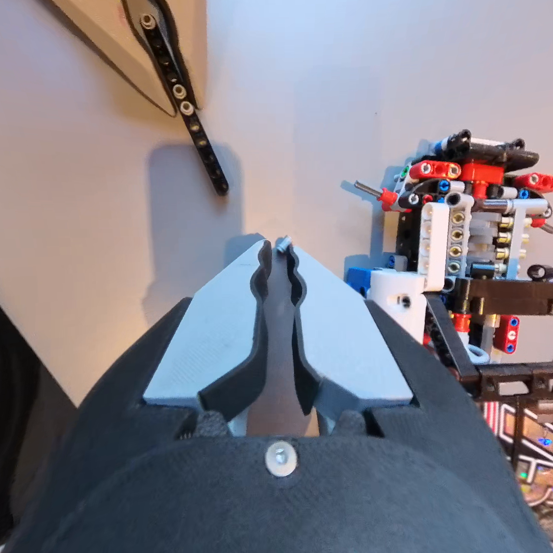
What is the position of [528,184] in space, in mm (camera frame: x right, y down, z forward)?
(135, -50, 141)

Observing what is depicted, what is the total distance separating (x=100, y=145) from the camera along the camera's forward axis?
0.448 feet

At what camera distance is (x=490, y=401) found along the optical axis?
0.340ft

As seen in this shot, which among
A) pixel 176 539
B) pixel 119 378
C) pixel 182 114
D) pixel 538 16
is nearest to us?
pixel 176 539

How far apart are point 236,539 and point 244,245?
12.6 centimetres

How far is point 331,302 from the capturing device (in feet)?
0.309

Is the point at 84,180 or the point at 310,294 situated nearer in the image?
the point at 310,294

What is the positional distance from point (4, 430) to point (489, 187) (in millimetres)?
354

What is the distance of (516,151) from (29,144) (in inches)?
9.34

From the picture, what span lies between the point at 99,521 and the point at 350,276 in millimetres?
139

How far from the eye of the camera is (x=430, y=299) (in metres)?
0.120

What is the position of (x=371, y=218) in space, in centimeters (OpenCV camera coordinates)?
(5.7, -3.5, 16.1)

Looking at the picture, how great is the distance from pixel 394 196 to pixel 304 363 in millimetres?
109

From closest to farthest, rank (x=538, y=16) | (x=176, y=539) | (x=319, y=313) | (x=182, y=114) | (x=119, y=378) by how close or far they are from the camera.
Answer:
(x=176, y=539), (x=119, y=378), (x=319, y=313), (x=182, y=114), (x=538, y=16)

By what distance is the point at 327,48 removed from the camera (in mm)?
145

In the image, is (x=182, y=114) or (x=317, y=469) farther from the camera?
(x=182, y=114)

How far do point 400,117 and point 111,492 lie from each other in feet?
0.647

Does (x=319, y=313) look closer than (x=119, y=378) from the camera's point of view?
No

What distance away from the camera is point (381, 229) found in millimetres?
163

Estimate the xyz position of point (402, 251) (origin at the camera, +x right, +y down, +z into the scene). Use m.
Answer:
(0.078, -0.016, 0.165)

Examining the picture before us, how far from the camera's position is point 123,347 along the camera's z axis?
0.150 meters

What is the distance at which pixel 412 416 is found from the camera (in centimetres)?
6.1

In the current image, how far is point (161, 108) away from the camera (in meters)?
0.138
